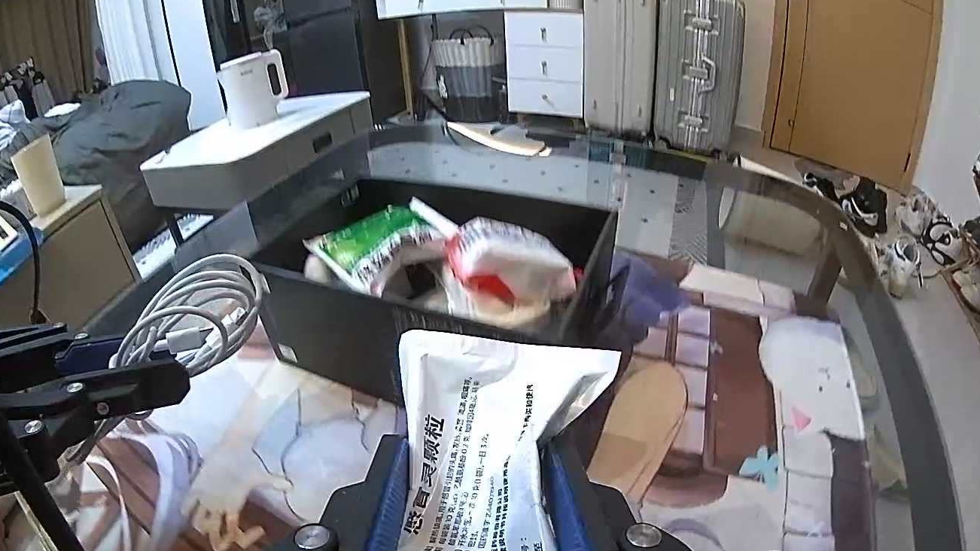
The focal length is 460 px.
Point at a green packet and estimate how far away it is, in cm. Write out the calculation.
Position in the image: (393, 238)
Opposite edges: (333, 271), (438, 228)
Size in the image = sqrt((438 - 333)^2 + (271 - 228)^2) = 113 px
Actual size ≈ 6.5 cm
Depth = focal length * actual size / size in the image = 460 * 6.5 / 113 = 26.5 cm
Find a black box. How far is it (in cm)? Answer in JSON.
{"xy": [342, 333], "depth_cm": 22.1}
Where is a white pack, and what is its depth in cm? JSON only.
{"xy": [481, 401], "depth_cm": 12.8}
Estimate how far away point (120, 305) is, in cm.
35.1
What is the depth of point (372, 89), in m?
2.083
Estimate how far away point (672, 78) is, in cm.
150.9
